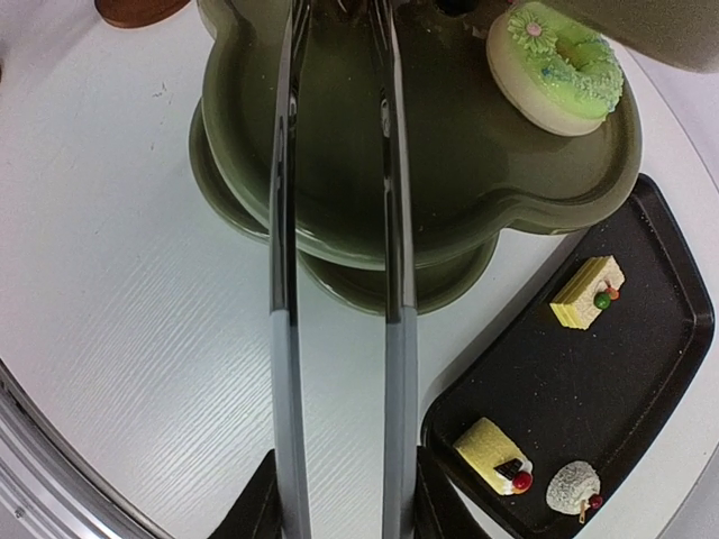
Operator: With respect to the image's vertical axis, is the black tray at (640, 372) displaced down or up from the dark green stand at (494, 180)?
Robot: down
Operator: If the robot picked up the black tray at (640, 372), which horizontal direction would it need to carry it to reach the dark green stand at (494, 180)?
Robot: left
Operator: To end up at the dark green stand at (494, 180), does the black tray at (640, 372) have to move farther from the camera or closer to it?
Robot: closer
